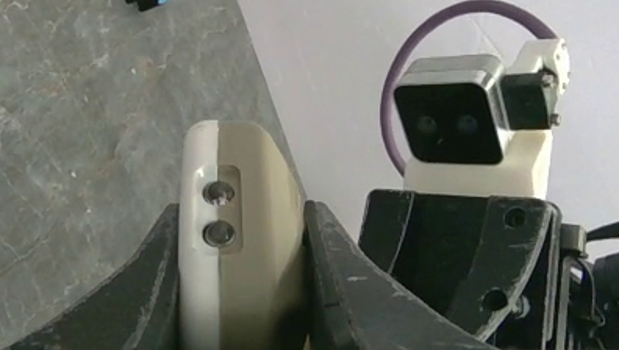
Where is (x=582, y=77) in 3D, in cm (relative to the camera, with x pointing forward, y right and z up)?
(73.1, 28.7, 10.4)

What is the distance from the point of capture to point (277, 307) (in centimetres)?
10.9

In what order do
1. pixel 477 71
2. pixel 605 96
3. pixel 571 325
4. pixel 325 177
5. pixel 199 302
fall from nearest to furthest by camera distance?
pixel 199 302, pixel 477 71, pixel 571 325, pixel 605 96, pixel 325 177

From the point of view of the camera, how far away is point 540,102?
0.880 feet

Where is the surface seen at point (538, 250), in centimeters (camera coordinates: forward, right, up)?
(24.3, 7.9, -2.6)

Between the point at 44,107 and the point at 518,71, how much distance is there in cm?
26.7

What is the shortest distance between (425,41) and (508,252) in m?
0.544

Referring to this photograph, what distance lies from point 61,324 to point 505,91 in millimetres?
220

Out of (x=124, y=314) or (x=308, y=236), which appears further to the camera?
(x=308, y=236)

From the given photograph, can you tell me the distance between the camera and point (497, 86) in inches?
10.53

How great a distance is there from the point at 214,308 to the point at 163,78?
1.490 ft

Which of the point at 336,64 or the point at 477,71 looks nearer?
the point at 477,71

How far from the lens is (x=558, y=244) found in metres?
0.253

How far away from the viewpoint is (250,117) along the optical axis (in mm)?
695

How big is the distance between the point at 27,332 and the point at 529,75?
0.265 meters

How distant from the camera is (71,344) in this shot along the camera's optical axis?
76 mm

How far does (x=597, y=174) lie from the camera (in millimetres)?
759

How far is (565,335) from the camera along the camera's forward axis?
0.253m

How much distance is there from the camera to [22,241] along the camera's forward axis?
1.133 ft

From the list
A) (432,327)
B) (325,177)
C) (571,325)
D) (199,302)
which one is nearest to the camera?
(432,327)

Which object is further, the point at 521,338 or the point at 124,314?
the point at 521,338

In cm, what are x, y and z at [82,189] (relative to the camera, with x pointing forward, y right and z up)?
(40.3, -13.9, -0.9)

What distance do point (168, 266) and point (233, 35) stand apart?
63.0cm
